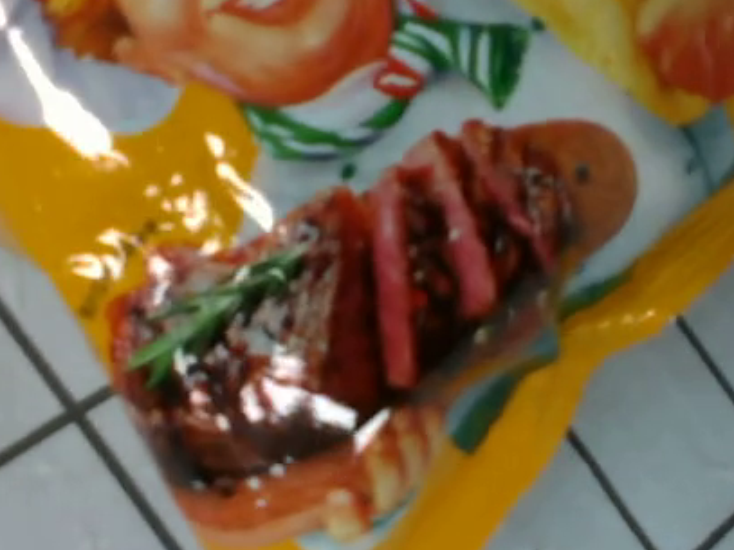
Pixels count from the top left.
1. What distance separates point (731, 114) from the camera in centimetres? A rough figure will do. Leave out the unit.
17
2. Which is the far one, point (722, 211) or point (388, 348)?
point (722, 211)
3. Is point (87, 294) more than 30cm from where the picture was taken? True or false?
false
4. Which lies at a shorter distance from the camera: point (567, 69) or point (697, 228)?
point (567, 69)
